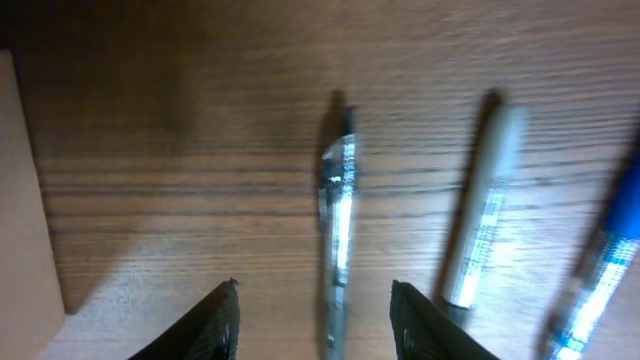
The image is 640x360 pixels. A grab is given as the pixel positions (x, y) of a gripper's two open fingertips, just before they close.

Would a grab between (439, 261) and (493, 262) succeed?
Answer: Yes

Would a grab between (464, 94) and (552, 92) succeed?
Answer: No

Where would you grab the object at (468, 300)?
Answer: [[437, 233], [510, 236]]

